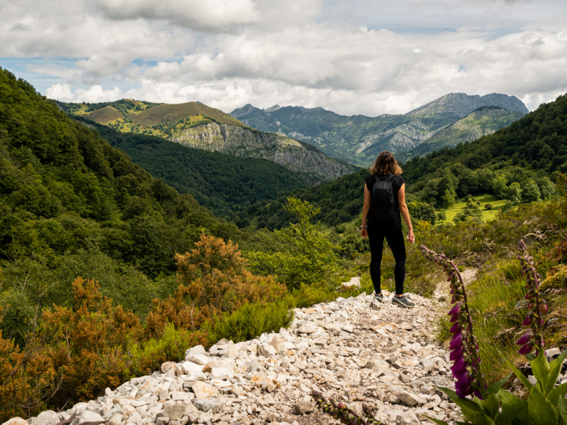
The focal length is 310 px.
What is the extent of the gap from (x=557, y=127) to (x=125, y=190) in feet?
346

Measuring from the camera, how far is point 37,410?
3.46 meters

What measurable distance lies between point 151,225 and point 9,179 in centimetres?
1842

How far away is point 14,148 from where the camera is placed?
1953 inches

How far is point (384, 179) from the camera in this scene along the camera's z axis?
225 inches

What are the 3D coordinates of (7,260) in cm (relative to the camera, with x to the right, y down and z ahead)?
(-2685, 471, 2980)

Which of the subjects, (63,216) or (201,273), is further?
(63,216)

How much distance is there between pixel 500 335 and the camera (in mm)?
3397

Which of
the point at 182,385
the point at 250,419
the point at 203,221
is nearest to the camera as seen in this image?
the point at 250,419

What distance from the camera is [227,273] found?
6.89 meters

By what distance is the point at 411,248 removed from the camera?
32.1 feet

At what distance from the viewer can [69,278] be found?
24.2 m

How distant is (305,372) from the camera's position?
3.71 meters

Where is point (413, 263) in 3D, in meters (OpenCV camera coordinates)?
(3.70, 1.46, 8.86)

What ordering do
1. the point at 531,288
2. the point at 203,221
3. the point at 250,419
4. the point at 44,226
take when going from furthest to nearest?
the point at 203,221 → the point at 44,226 → the point at 250,419 → the point at 531,288

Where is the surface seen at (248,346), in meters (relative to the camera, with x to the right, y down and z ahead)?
(-0.49, 1.87, 4.31)

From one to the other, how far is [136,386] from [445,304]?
5.42 meters

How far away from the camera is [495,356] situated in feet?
9.73

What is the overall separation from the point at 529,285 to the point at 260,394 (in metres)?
2.74

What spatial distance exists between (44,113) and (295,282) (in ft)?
250

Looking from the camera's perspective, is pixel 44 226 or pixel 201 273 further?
pixel 44 226

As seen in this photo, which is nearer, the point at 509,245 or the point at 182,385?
the point at 182,385

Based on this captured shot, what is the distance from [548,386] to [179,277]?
6812mm
